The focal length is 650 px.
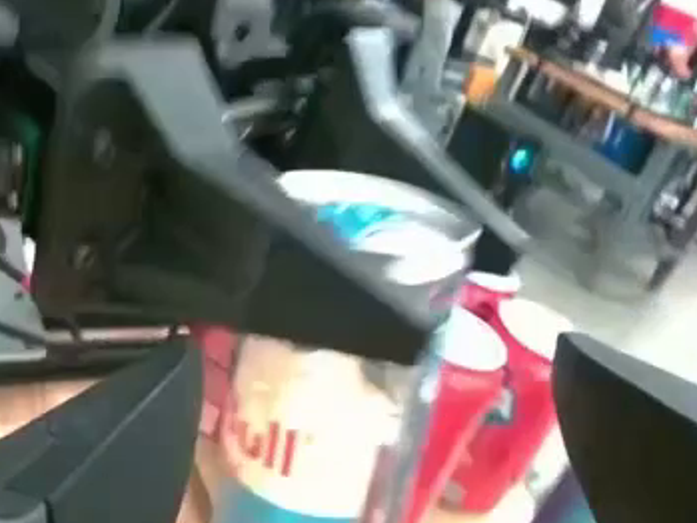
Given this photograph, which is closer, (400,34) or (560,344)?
(560,344)

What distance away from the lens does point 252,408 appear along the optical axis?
0.484ft

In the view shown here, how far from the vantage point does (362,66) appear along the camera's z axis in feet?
0.592

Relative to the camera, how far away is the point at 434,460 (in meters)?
0.333

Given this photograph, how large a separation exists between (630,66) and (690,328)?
134.6cm

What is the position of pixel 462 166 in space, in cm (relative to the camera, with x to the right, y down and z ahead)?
(62.4, -52.5, 360.6)

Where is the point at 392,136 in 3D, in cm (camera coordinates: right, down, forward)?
(1.2, -3.4, 17.7)

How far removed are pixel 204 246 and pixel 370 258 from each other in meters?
0.034

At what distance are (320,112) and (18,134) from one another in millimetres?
90

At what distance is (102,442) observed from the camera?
0.068 metres

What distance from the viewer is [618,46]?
3355 mm

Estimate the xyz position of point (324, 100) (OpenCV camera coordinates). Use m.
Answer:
(-0.007, -0.047, 0.188)

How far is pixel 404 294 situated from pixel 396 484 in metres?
0.062

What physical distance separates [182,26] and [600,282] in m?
3.432

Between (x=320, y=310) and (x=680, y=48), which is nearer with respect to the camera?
(x=320, y=310)

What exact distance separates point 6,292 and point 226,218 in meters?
0.388

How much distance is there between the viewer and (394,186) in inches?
6.81

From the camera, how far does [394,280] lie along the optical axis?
5.04 inches

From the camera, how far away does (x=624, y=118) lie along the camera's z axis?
3190mm

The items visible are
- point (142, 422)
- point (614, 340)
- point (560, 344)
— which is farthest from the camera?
point (614, 340)

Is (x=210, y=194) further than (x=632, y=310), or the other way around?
(x=632, y=310)

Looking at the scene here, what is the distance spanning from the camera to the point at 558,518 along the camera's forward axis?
0.859ft

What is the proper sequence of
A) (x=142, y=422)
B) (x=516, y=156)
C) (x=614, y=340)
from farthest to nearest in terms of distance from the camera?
1. (x=516, y=156)
2. (x=614, y=340)
3. (x=142, y=422)
